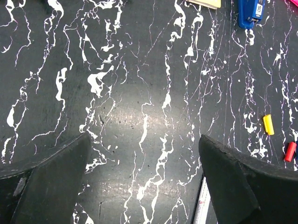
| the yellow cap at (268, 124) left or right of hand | Right |
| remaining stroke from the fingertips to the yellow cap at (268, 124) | 0.144 m |
